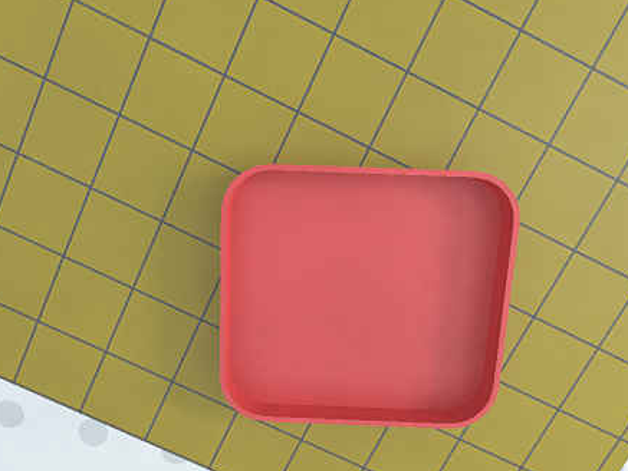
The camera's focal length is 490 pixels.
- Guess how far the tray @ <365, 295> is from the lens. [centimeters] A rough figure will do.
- 20 centimetres
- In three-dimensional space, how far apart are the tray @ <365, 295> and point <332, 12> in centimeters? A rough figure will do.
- 11 centimetres
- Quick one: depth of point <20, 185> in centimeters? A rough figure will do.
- 19 centimetres
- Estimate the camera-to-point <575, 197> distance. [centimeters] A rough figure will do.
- 20 centimetres
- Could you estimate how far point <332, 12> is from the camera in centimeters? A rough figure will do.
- 19 centimetres
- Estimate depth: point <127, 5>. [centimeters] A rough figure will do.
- 19 centimetres
